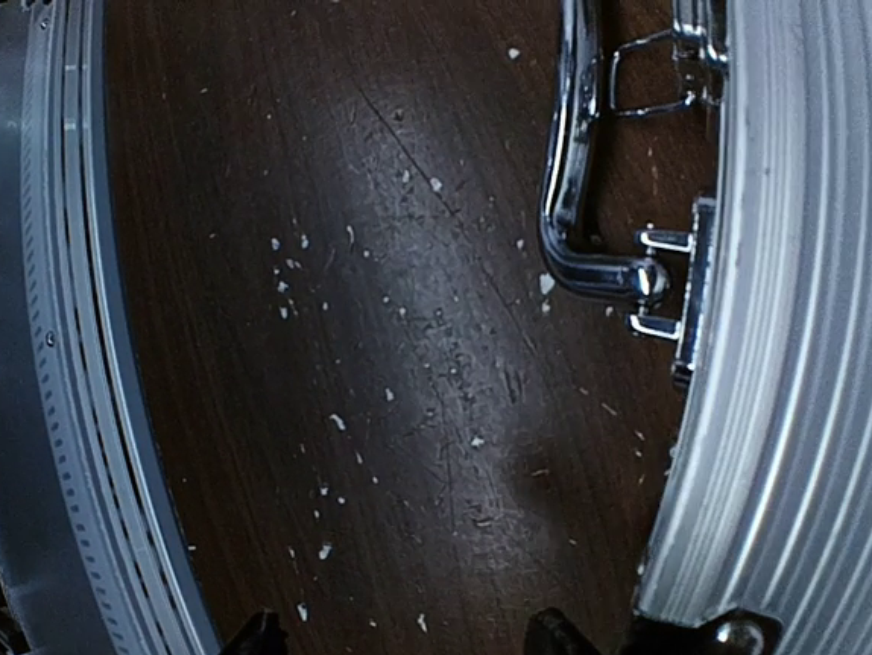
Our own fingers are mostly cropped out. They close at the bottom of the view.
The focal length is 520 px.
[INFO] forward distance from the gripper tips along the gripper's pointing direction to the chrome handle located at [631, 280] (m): 0.022
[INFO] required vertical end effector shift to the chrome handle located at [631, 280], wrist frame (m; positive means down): -0.066
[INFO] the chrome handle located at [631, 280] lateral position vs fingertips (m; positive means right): 0.040
